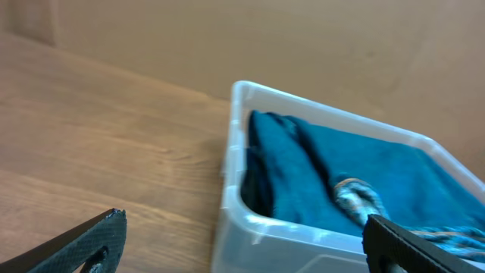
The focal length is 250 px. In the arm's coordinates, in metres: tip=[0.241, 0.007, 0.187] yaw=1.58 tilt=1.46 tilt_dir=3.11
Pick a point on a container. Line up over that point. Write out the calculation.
Container: pixel (265, 245)
Going straight down, the gripper lands: below the picture
Offset right in the picture ≈ 0.051 m
Offset up in the picture ≈ 0.058 m
Picture right, in the arm's axes = (cos(yaw), sin(yaw)) = (cos(1.58), sin(1.58)) = (-0.009, 1.000)
Picture up, in the arm's axes = (-sin(yaw), cos(yaw)) = (-1.000, -0.009)
Move = offset right × picture right + offset up × picture up = 0.051 × (-0.009, 1.000) + 0.058 × (-1.000, -0.009) = (-0.058, 0.050) m
Target = tip + move = (0.241, 0.007) + (-0.058, 0.050) = (0.183, 0.057) m
Length of the move = √((-0.058)² + 0.050²) = 0.077 m
Lined up before the move (within 0.02 m)? 0.077 ≥ 0.02, so no
